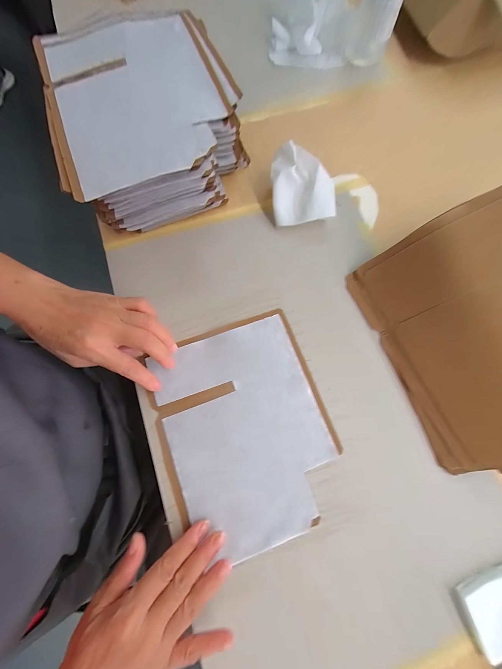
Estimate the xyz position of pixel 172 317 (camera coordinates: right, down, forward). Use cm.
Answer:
(-10.0, -2.2, 31.0)

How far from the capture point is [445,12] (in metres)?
0.369

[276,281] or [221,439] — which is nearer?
[221,439]

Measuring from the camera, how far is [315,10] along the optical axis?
1.320 feet

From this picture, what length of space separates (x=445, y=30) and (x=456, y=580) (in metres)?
0.771

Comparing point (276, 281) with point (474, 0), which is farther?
point (474, 0)

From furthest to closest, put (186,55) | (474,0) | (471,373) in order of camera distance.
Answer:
(474,0)
(186,55)
(471,373)

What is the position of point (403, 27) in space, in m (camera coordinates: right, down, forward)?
(0.244, -0.490, 0.388)

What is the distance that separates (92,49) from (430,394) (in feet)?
1.897

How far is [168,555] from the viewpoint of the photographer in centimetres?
23.4

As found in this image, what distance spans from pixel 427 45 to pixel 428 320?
496 millimetres

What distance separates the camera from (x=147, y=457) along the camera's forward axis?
0.328 m

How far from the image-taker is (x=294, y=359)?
12.12 inches

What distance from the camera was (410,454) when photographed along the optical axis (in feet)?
0.929

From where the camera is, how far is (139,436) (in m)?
0.331

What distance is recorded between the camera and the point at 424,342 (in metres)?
0.290

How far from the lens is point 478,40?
0.415m

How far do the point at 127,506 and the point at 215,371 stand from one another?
0.203 metres

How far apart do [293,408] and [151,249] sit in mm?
285

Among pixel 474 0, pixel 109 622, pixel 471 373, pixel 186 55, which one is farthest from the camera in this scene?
pixel 474 0

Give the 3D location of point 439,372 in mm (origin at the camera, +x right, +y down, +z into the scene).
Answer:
(220, 44, 282)

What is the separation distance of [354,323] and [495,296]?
0.458ft

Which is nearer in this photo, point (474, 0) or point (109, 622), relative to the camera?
point (109, 622)
